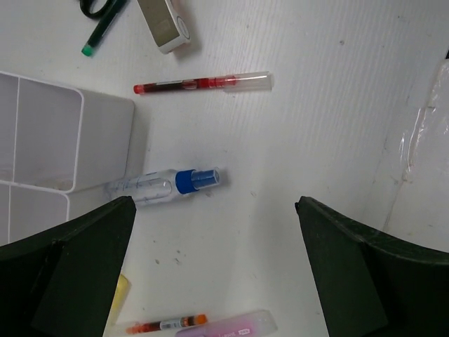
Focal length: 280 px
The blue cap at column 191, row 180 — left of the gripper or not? Yes.
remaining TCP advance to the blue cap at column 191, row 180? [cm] 7.5 cm.
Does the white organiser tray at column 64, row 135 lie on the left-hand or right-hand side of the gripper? Left.
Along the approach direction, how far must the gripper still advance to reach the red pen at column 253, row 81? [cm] 13.7 cm.
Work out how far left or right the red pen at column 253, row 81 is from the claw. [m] Right by 0.031 m.
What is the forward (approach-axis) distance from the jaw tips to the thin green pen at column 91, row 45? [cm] 21.2 cm.
